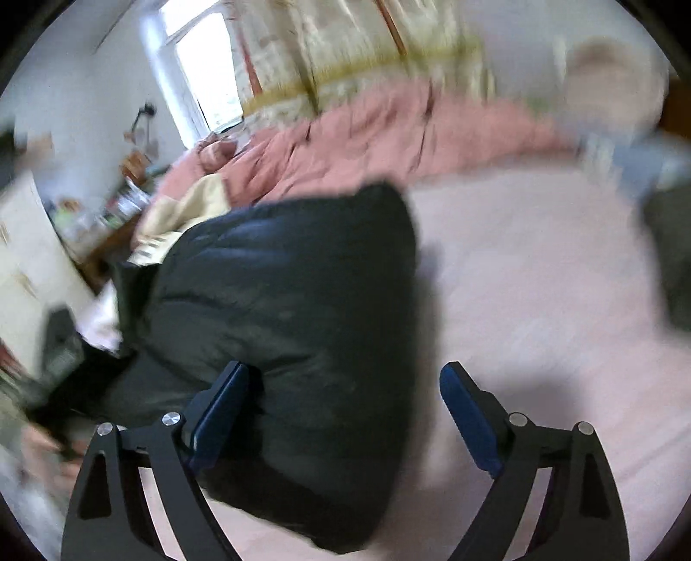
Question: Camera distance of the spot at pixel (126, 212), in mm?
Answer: 1167 millimetres

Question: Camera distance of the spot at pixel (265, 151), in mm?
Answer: 695 millimetres

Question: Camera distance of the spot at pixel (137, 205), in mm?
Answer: 1229 millimetres

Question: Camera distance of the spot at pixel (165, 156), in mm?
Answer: 1396 millimetres

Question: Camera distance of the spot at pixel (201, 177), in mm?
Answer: 664 millimetres

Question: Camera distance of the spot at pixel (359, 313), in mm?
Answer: 136 millimetres

